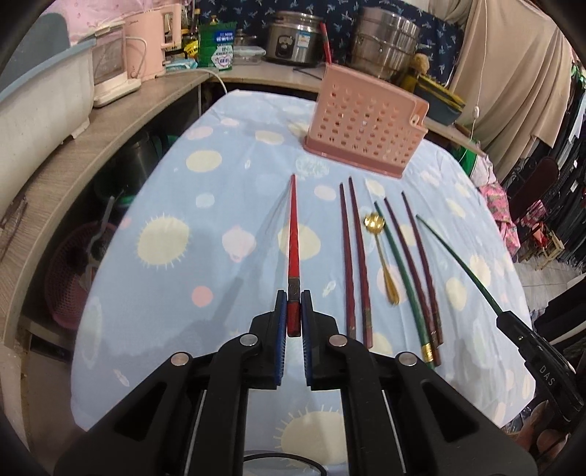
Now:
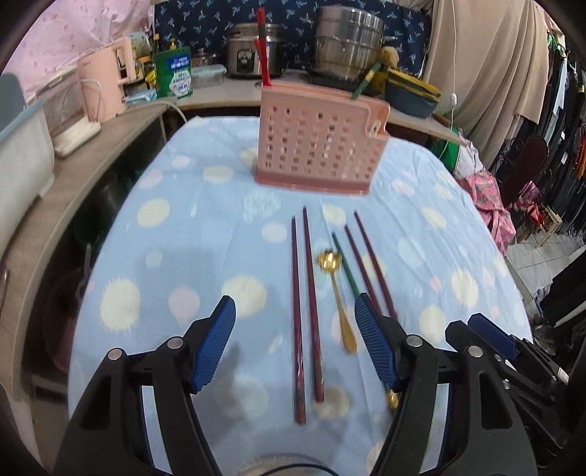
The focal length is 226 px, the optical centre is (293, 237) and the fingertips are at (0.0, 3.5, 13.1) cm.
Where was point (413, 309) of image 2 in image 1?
[442, 277]
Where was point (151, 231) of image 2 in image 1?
[201, 176]
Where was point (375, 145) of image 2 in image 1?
[414, 135]
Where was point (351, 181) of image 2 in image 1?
[389, 163]
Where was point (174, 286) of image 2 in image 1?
[228, 226]
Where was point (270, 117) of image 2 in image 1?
[329, 92]
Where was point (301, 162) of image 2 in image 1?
[351, 137]
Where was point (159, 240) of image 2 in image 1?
[210, 185]
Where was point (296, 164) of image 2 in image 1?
[345, 139]
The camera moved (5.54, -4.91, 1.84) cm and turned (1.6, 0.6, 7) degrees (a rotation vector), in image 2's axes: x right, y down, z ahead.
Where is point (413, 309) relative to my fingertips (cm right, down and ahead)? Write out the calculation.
In image 1: (442, 277)
Lens distortion: too large to triangulate
Depth ≈ 23.0 cm
Right of the camera ≈ 14.1 cm
Down from the camera ≈ 8.4 cm
Offset = (right, down, depth) - fingertips = (14.1, 8.4, 23.0) - (0.0, 3.5, 13.1) = (14.1, 4.9, 9.9) cm
Is that point where the fingertips would close? no
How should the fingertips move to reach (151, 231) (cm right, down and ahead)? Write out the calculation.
In image 1: (201, 176)
Lens distortion: too large to triangulate
Depth ≈ 25.3 cm
Right of the camera ≈ -18.6 cm
Down from the camera ≈ -0.8 cm
Offset = (right, down, depth) - fingertips = (-18.6, -0.8, 25.3) - (0.0, 3.5, 13.1) = (-18.6, -4.3, 12.2) cm
Is that point where the fingertips would close? no
